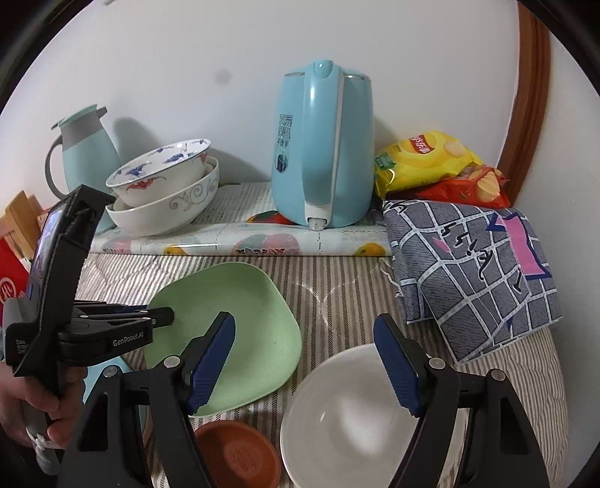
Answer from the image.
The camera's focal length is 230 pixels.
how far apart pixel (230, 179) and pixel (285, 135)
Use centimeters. approximately 21.0 cm
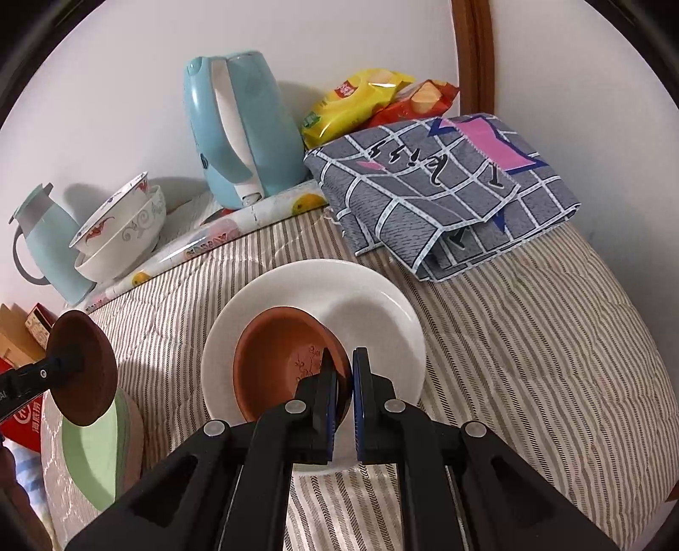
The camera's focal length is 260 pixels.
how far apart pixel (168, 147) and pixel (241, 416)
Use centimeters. approximately 44.7 cm
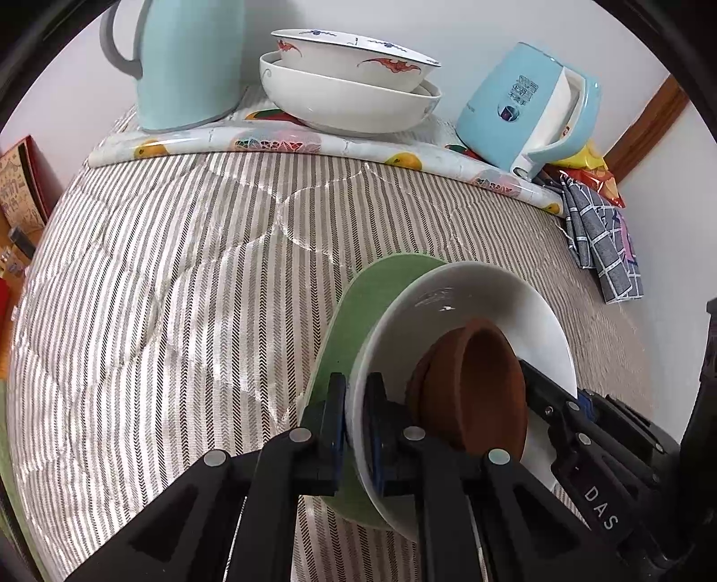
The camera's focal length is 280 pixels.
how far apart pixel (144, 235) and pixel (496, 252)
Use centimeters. approximately 30.6 cm
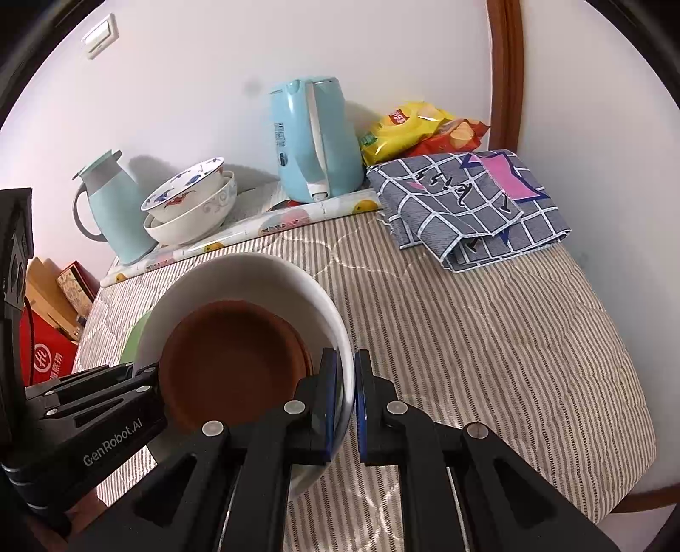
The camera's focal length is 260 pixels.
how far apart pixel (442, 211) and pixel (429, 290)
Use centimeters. approximately 9.3 cm
